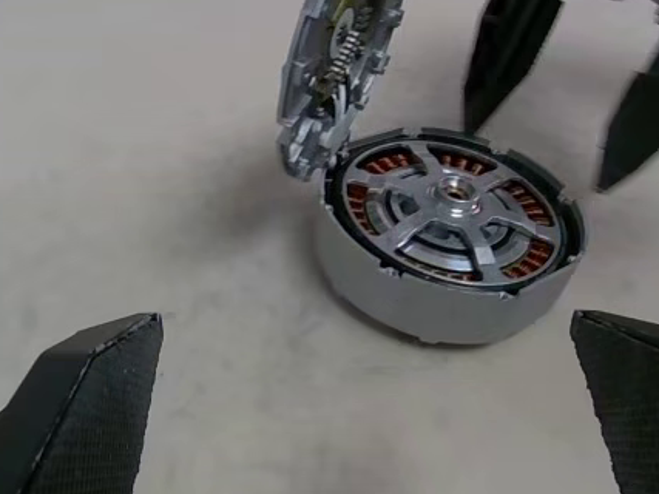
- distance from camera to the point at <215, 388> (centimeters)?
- about 16.9 cm
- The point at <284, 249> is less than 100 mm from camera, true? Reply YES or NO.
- NO
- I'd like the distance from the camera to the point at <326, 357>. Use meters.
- about 0.184 m
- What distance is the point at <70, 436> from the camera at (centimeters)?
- about 6.4 cm
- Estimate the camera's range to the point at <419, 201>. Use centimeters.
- about 20.3 cm
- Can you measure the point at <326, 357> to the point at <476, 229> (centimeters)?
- about 6.3 cm
